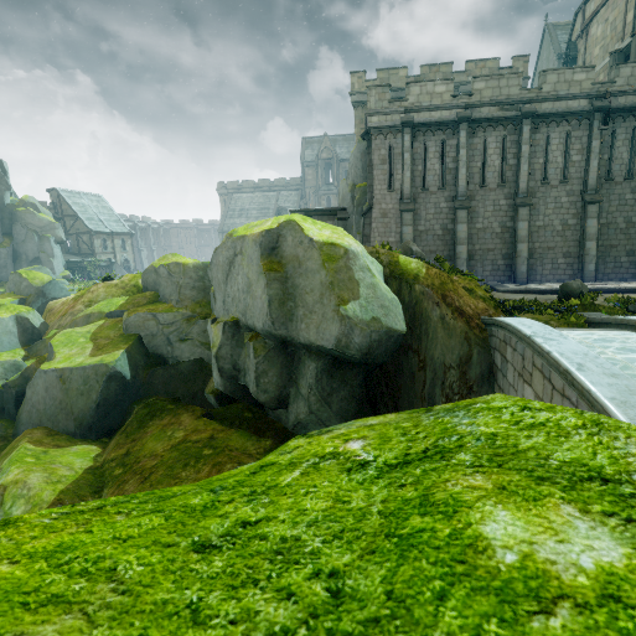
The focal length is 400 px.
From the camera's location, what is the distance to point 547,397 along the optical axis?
676cm

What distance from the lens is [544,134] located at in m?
20.5

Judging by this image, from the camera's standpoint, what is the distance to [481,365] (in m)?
11.3

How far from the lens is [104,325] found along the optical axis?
19094 mm

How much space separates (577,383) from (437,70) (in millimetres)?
34129

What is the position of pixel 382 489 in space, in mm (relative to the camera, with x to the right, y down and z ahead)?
(170, 444, 998)

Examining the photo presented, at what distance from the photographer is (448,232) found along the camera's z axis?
2228cm

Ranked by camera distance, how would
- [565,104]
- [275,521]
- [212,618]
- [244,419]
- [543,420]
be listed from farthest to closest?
[565,104]
[244,419]
[543,420]
[275,521]
[212,618]

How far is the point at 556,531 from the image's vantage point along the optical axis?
75 cm

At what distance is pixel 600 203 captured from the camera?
19.9 m

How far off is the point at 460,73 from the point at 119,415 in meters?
33.7

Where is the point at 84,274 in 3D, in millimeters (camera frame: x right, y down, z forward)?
(-29844, -5480, 54309)

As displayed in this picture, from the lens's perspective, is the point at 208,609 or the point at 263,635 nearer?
the point at 263,635

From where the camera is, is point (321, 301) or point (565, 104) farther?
point (565, 104)

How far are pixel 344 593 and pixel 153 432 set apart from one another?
13.6 meters

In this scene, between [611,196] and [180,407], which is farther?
[611,196]

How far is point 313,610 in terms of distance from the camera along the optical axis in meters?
0.74

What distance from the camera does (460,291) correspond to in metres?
12.7

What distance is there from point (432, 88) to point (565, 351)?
19.7m

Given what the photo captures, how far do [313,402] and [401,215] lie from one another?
48.3 ft

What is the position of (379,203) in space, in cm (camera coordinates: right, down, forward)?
(367, -655, 2299)

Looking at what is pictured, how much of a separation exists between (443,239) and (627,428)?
896 inches

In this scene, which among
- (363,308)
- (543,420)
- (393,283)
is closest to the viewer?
(543,420)
